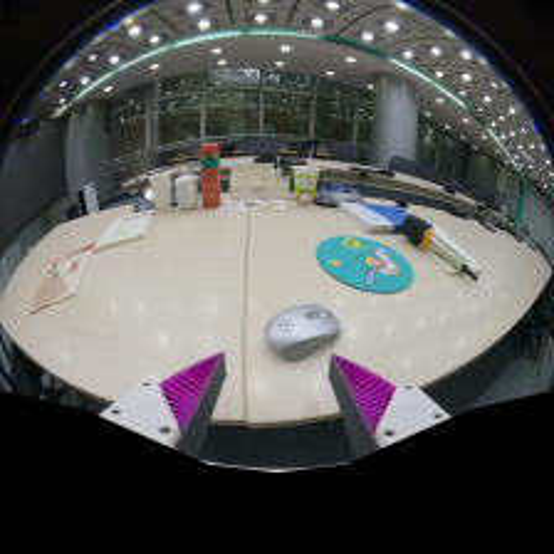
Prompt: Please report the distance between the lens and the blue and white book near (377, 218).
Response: 59.0cm

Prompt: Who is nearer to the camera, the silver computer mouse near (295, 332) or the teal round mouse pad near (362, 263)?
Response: the silver computer mouse

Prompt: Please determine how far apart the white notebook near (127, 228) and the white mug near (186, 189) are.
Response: 23.2cm

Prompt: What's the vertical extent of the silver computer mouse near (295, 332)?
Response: 3.2cm

